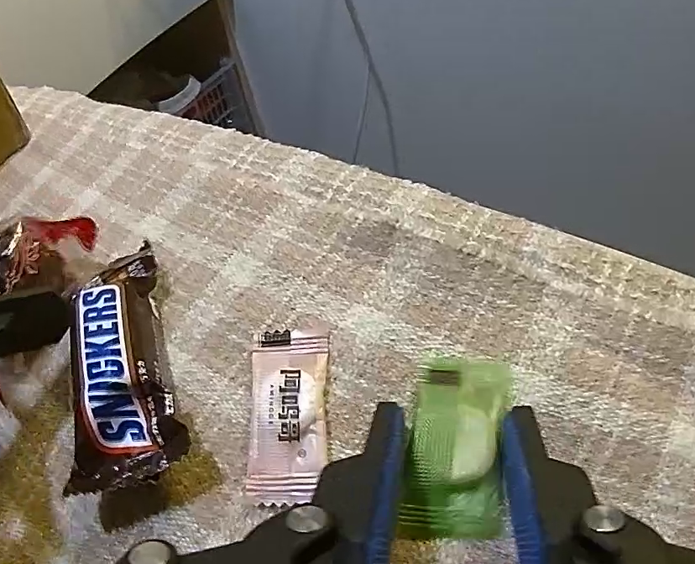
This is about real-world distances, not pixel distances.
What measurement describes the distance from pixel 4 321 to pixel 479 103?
0.58 metres

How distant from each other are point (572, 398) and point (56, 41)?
61.3cm

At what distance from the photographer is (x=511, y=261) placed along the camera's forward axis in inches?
5.87

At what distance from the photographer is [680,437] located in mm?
108

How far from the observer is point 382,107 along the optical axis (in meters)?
0.69

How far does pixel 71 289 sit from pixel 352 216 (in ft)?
0.37

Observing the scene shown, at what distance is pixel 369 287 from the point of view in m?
0.15

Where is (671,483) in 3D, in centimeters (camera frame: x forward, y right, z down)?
(10.2, 7.8, 5.1)

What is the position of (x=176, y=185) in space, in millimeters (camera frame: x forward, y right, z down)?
(199, -70, -38)

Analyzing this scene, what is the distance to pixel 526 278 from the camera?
0.475 feet

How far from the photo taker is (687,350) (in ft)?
0.40

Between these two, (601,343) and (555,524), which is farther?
(601,343)

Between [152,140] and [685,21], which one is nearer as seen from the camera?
[152,140]

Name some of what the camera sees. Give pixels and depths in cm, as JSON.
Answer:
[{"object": "green candy", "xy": [455, 449], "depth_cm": 11.6}, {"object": "Snickers", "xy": [122, 378], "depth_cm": 13.0}]

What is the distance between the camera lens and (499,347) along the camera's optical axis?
13.5 centimetres

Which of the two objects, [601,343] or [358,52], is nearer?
[601,343]

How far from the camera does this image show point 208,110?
761 millimetres

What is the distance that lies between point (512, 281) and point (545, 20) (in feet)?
1.45
